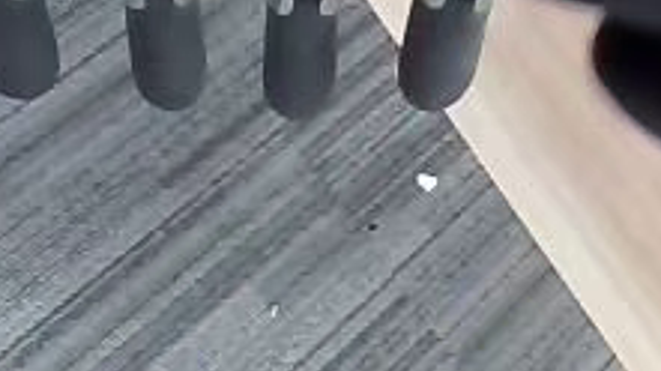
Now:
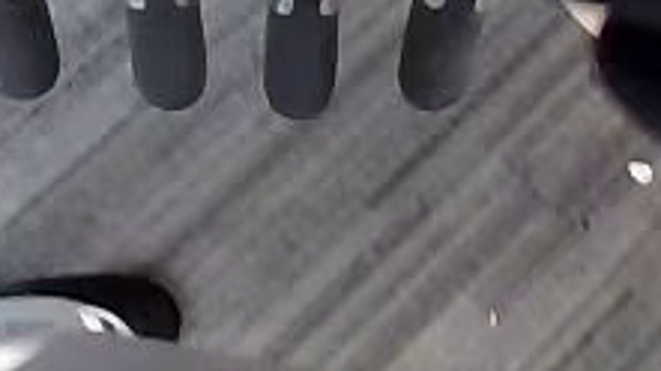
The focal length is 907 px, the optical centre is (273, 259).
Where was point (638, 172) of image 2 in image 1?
[425, 181]
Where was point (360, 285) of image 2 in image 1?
[144, 265]
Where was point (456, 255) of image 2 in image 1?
[244, 244]
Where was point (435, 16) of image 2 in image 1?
on the gripper
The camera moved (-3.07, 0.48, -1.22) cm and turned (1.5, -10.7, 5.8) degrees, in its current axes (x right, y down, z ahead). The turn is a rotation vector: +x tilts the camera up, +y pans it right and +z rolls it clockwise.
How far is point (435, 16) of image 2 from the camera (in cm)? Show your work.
Same point in image 1: it moves with the camera, so can't triangulate
Depth by eye ≈ 16.4 cm
